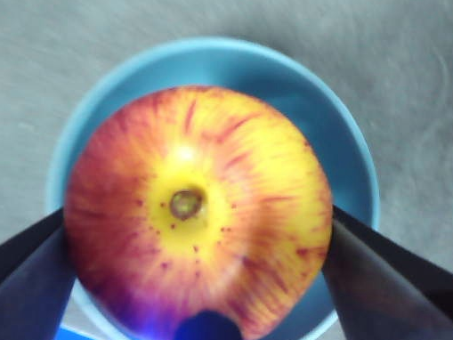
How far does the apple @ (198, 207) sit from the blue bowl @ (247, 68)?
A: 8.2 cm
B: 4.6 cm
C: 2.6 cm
A: 8.2 cm
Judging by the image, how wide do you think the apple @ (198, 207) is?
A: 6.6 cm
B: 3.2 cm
A: 6.6 cm
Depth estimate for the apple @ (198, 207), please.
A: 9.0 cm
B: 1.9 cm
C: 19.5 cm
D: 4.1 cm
A: 9.0 cm
